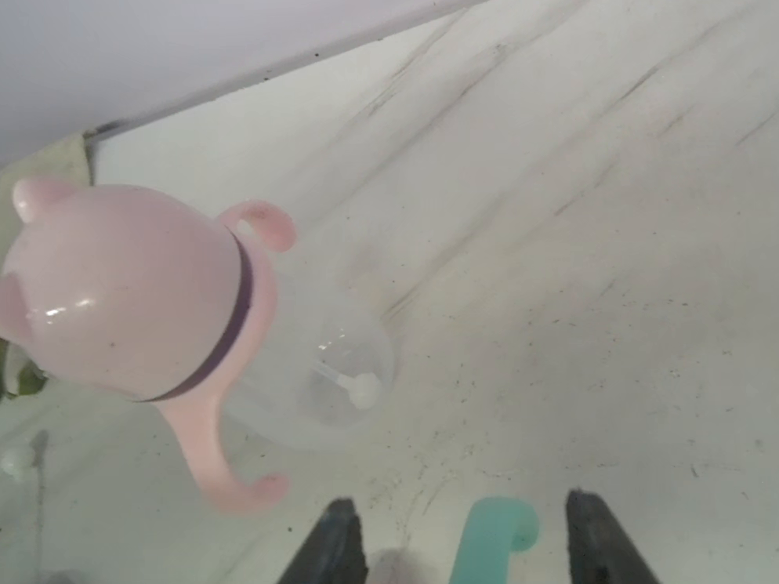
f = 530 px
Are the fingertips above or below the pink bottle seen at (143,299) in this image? below
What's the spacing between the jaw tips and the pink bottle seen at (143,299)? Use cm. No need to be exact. 13 cm
